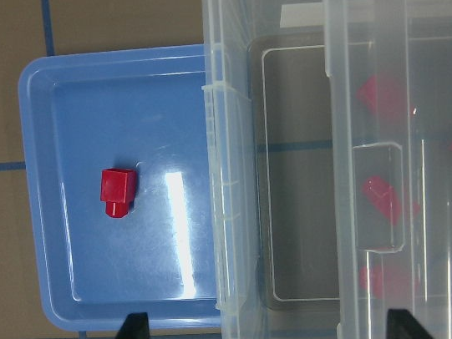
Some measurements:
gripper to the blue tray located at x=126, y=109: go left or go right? Left
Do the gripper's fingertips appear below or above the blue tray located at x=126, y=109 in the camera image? Below
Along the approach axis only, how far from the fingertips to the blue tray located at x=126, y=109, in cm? Around 33.1 cm
